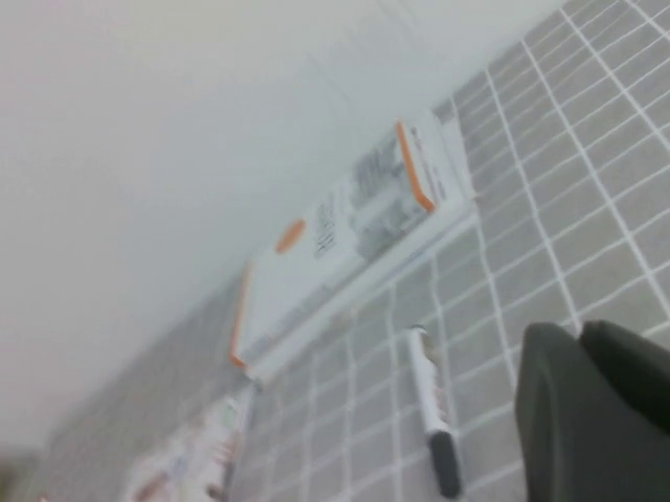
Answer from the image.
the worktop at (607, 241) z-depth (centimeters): 40.1
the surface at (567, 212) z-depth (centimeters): 45.0
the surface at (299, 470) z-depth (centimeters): 50.1
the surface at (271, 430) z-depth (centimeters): 57.5
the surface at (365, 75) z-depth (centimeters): 76.3
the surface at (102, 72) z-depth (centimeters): 78.8
